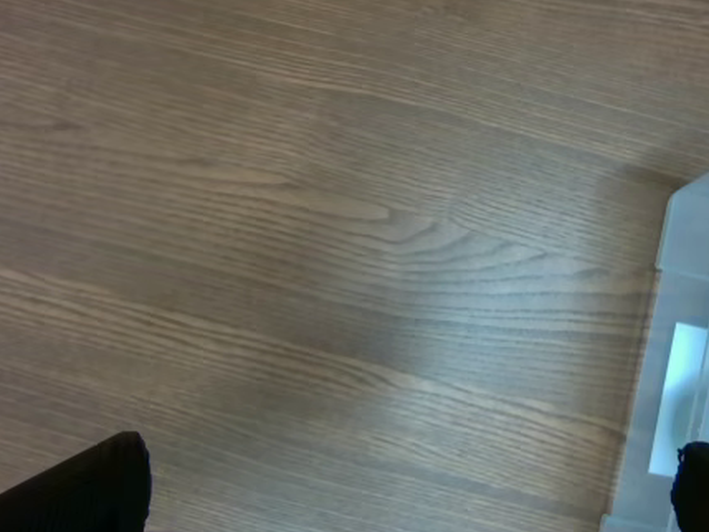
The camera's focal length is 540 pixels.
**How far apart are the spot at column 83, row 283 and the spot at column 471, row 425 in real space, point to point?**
Close to 32.5 centimeters.

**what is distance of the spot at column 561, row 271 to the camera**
The spot at column 561, row 271 sits about 42.4 centimeters away.

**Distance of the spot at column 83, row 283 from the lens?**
Roughly 44.5 centimeters from the viewpoint.

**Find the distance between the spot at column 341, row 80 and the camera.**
About 44.4 centimeters.

